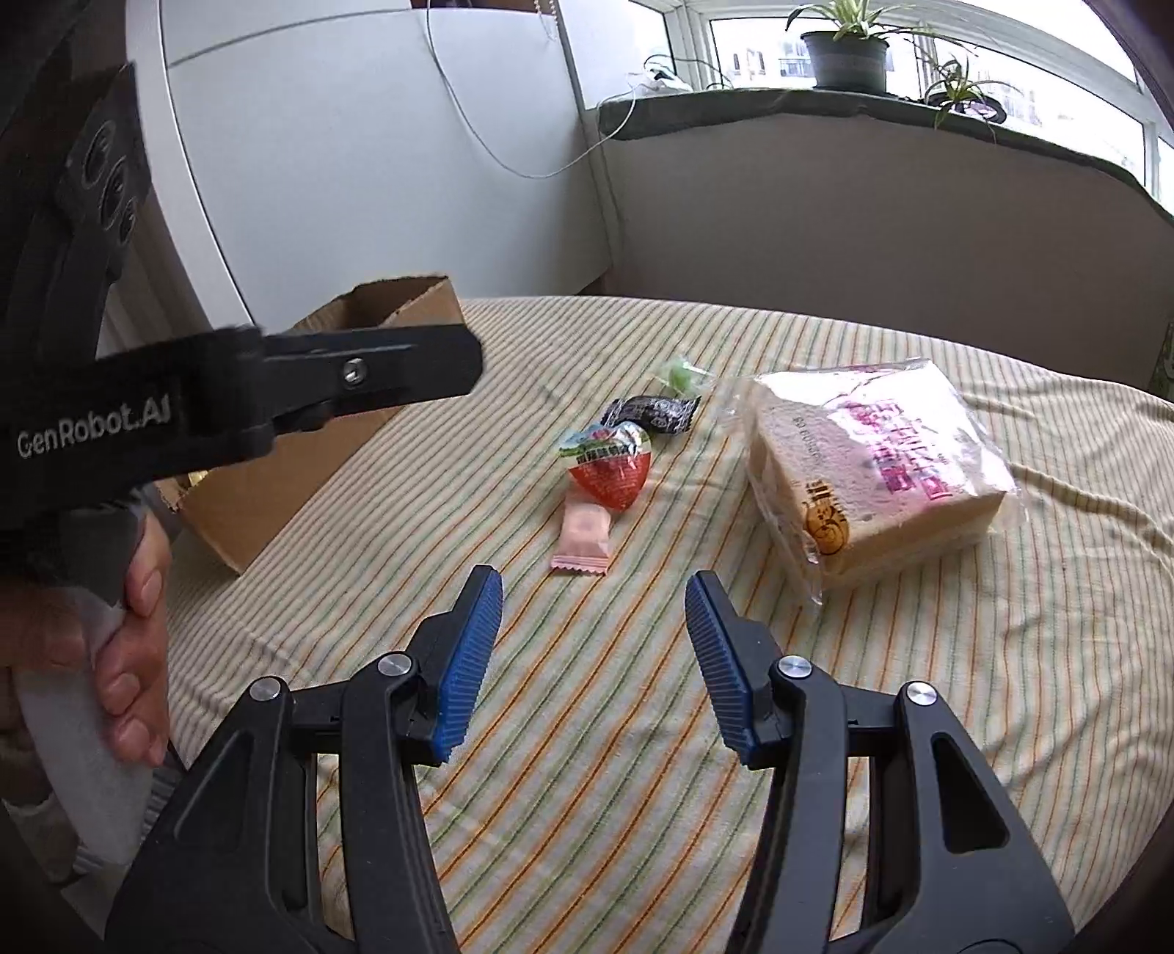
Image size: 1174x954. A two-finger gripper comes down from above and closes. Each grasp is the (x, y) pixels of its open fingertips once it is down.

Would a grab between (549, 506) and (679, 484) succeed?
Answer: No

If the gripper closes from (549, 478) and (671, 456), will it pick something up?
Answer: Yes

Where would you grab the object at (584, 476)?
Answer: [[544, 485], [677, 454]]

